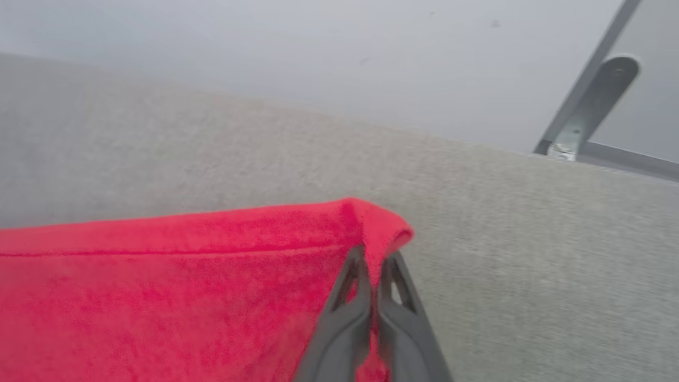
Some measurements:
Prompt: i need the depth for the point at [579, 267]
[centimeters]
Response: 20.0

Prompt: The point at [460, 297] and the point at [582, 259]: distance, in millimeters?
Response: 77

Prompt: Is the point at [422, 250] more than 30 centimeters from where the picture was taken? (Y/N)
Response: N

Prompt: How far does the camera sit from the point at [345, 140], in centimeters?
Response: 26.1

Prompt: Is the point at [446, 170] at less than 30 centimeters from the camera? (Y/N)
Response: Y

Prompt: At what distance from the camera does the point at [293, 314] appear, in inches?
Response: 7.1

